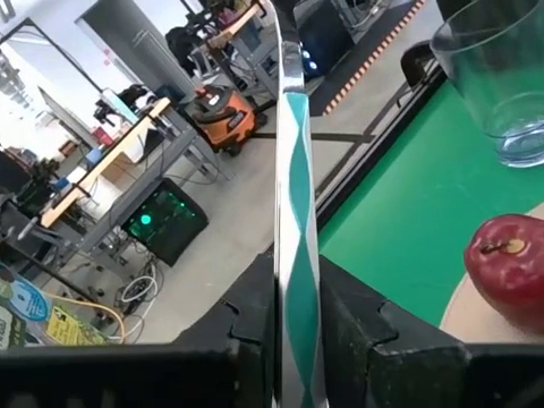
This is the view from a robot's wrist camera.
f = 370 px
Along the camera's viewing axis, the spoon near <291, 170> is 9.9 cm out.
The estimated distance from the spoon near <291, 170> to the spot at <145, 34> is 397.0 cm.
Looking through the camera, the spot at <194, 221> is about 280.3 cm away.
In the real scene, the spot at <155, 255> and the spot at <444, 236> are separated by 259.7 cm, point to point.
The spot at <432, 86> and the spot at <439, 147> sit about 13.9 cm from each other.
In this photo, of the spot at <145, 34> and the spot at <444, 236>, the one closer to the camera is the spot at <444, 236>.
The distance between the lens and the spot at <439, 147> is 46.5 cm.
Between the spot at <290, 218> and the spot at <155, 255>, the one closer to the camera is the spot at <290, 218>.
